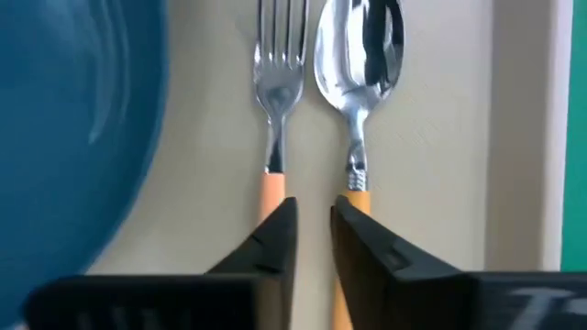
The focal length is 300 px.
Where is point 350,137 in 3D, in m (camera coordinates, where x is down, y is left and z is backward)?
(-0.013, -0.029, -0.147)

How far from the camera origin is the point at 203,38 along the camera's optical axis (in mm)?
150

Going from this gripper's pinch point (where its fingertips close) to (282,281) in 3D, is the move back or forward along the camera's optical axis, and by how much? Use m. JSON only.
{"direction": "back", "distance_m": 0.049}

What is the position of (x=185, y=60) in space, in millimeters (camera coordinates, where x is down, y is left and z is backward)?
(-52, 54, -150)

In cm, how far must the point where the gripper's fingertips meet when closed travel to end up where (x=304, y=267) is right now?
5.6

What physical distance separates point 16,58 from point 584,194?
298 millimetres

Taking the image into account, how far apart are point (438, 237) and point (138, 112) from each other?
0.17 meters

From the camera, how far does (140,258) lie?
0.504ft

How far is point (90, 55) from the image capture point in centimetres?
14.3

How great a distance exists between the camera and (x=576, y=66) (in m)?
0.16

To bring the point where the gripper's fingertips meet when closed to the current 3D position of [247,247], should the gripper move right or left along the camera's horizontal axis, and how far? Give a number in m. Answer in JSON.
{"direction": "left", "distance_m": 0.021}

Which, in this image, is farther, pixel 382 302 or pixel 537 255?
pixel 537 255

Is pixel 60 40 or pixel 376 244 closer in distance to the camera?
pixel 376 244

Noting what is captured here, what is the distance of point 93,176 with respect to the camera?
14.4 cm

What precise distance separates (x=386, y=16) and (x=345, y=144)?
0.06m

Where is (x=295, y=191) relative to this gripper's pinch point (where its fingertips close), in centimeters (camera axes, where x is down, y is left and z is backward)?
(-0.5, 0.9, -4.2)

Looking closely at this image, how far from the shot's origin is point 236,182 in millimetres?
154

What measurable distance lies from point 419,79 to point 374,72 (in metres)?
0.03

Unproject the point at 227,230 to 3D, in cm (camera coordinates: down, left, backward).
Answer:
(3.4, 3.4, -15.5)

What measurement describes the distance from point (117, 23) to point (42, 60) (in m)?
0.04

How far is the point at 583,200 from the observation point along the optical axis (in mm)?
159

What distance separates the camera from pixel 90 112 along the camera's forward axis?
0.14 meters

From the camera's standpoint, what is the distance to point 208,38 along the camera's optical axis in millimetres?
150

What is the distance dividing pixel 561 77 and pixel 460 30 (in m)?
0.06

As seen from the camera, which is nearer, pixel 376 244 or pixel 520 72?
pixel 376 244
